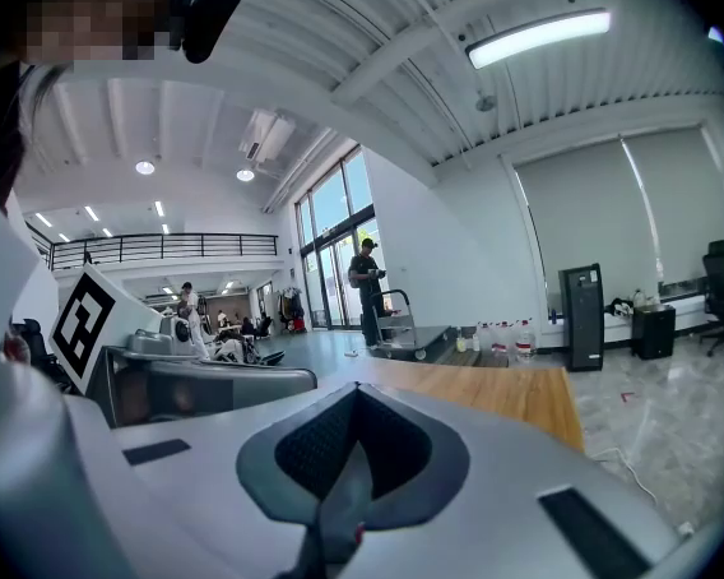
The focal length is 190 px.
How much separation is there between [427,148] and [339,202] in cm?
300.0

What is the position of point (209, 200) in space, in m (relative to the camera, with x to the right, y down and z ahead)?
(-4.895, -2.873, 4.926)

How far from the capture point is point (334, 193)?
194.43 inches

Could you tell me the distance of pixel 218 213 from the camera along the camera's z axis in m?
5.17

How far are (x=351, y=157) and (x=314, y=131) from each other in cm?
119.5

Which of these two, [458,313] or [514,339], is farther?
[458,313]

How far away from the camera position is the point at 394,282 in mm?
3529

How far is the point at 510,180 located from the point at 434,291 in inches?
78.53

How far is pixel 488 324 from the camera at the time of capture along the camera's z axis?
233.7cm

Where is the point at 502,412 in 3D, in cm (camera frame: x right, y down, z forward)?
(39.6, 34.4, 41.3)

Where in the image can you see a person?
(366, 292)

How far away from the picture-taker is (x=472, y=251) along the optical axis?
254.9cm

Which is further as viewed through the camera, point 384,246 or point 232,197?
point 232,197

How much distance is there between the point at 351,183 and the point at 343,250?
1.74 meters

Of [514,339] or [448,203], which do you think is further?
[448,203]

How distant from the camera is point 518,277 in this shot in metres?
2.13

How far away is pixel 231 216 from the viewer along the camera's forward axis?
17.970ft

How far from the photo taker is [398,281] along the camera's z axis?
11.385 feet
